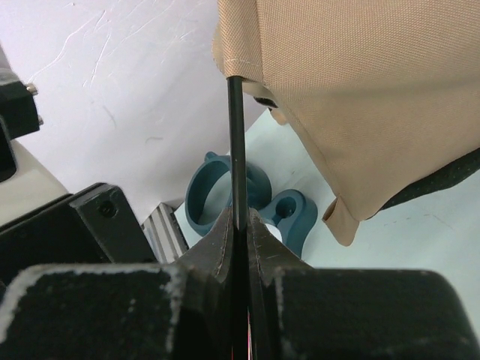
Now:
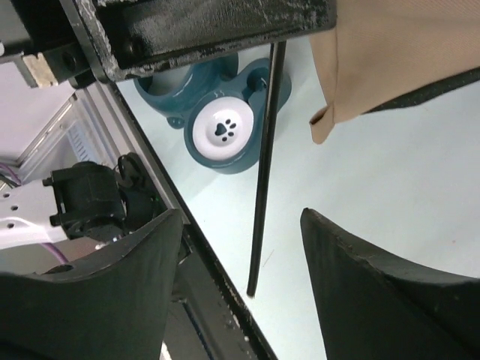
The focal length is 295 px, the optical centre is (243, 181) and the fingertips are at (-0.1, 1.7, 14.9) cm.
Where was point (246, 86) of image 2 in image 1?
[275, 213]
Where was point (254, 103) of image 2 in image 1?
[283, 227]
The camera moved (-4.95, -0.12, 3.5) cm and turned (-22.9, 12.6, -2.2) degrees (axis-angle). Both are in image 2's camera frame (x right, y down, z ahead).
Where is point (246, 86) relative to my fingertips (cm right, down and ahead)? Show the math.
Same point in image 1: (275, 213)
Lens distortion: small
Without the rotation = (275, 213) rotated by (22.9, -12.6, 2.2) degrees = (210, 92)
Shift in x = 210 − 246 = -36 px
Pixels from centre = 210 − 243 = -33 px
Depth = (focal length × move right − pixels from centre × move ahead) ÷ shift = (295 × (-4.95) − (-33) × 3.5) ÷ (-36) = (-1460.25 − (-115.5)) ÷ (-36) = -1344.75 ÷ (-36) = 37.4 cm
Right of the camera = (x − centre x) × depth ÷ focal length = (246 − 243) × 37.4 ÷ 295 = 0.4 cm
Down from the camera = (y − centre y) × depth ÷ focal length = (86 − 181) × 37.4 ÷ 295 = -12.0 cm
Offset = (right, down, depth) − fingertips = (0.4, -12.0, 37.4) − (-0.1, 1.7, 14.9) = (0.5, -13.7, 22.5) cm
Between the fingers? no
